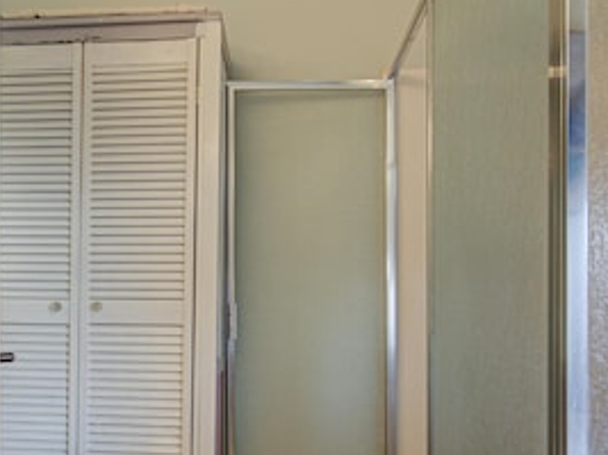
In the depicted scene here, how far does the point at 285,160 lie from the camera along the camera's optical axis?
2.17 metres

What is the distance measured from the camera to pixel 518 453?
37.8 inches

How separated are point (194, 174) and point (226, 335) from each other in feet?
2.01

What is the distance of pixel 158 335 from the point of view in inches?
63.6

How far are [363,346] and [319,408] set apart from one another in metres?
0.28

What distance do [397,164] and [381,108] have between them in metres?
0.26

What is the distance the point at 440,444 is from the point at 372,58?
1442mm

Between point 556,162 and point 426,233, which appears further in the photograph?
point 426,233

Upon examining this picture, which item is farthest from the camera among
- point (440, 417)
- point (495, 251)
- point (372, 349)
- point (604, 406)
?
point (372, 349)

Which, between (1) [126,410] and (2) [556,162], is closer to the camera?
(2) [556,162]

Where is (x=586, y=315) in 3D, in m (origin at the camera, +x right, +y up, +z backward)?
(0.38, -0.13, -0.83)

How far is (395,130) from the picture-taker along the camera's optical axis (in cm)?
212

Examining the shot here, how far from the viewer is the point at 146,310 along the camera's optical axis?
1623mm

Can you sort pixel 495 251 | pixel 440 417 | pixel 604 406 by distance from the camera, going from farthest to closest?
1. pixel 440 417
2. pixel 495 251
3. pixel 604 406

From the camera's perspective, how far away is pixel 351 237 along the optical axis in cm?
215

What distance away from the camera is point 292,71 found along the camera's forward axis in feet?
7.32

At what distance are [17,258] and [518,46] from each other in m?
1.43

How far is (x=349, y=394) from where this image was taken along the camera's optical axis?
207 cm

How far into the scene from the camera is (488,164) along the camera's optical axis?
3.85 feet

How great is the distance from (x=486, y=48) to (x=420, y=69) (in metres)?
0.60

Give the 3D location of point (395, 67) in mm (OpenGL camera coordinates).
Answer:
(289, 547, -2109)

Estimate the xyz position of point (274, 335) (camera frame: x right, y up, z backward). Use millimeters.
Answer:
(-130, -422, -2090)

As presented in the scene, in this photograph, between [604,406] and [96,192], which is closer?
[604,406]
